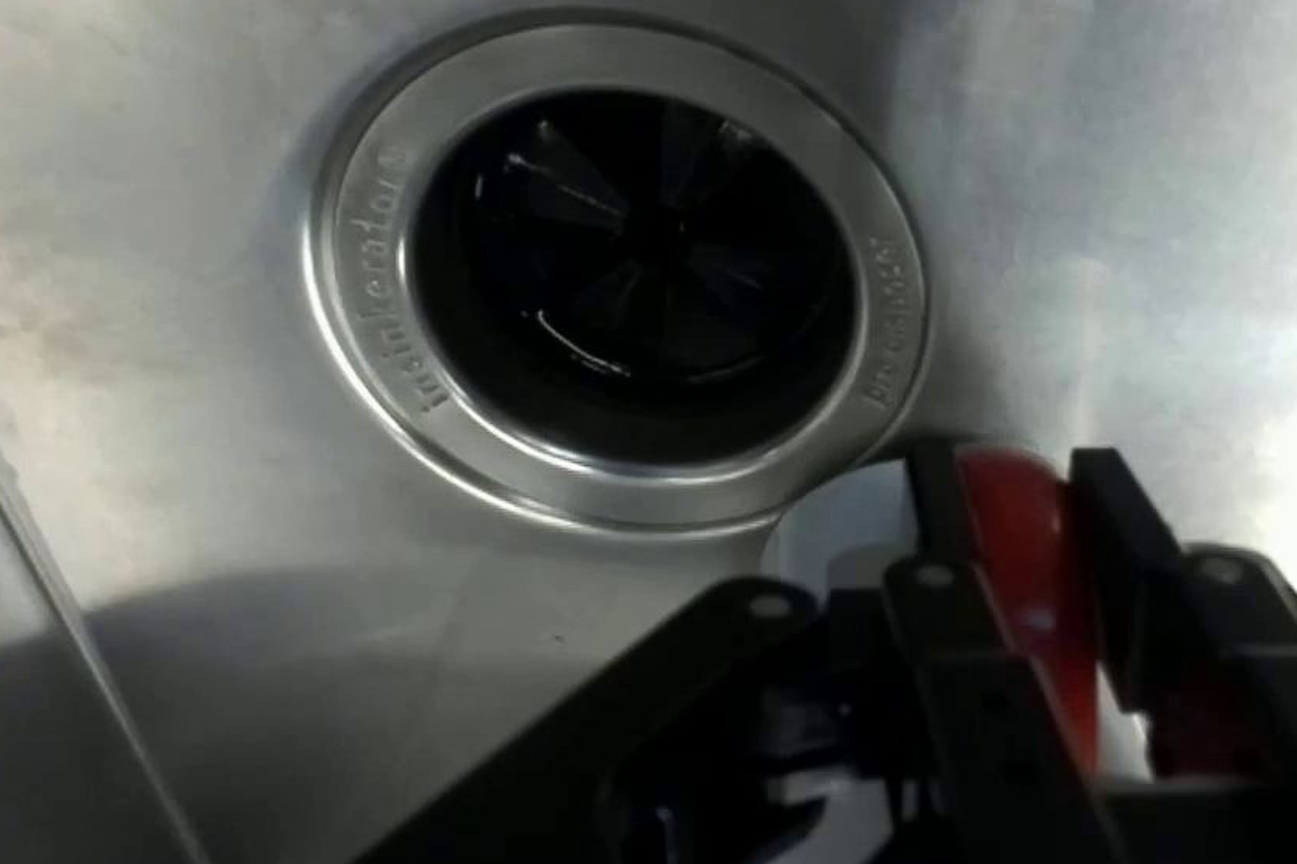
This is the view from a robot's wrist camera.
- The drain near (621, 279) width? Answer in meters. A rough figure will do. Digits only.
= 0.11
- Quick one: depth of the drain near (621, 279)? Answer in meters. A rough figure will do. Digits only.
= 0.25
